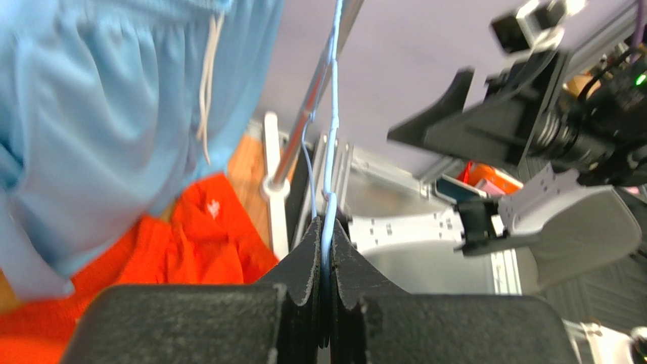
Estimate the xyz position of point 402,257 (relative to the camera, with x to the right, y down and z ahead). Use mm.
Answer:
(165, 160, 731)

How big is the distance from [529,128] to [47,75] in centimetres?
34.5

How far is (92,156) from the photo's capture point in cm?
28.1

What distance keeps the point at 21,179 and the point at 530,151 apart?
1.403 ft

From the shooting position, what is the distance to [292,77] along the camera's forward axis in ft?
2.216

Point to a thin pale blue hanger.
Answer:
(332, 114)

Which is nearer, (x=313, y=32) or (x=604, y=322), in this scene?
(x=313, y=32)

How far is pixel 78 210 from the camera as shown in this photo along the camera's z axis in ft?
1.032

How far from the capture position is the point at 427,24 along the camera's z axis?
21.53 inches

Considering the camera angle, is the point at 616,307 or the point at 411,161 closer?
the point at 411,161

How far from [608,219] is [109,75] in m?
1.615

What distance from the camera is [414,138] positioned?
1.158 feet

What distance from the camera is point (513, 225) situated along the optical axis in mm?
513

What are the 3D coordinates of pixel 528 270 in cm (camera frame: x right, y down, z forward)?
(86.6, 36.7, 140.5)

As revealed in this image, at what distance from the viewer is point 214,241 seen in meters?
0.564

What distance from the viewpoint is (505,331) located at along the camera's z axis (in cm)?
3.1

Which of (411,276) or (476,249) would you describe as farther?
(411,276)

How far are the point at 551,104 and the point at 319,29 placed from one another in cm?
43.6
